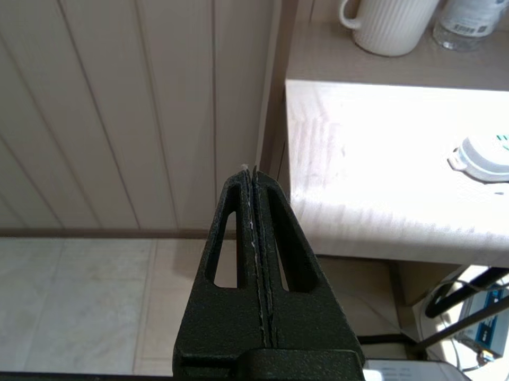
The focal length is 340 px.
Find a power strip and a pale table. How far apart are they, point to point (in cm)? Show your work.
Power strip: at (506, 159), depth ≈ 31.4 cm
Pale table: at (357, 211), depth ≈ 32.3 cm
Offset in the image plane ≈ 14.5 cm
Depth offset = 32.3 − 31.4 = 0.9 cm
Straight-line distance = √(offset in the image plane² + depth offset²) = √(14.5² + 0.9²) = 14.5 cm
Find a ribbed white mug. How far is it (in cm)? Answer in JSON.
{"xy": [389, 26], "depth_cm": 43.8}
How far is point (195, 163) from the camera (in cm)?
84.3
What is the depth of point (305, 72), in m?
0.446
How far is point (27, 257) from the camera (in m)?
1.099
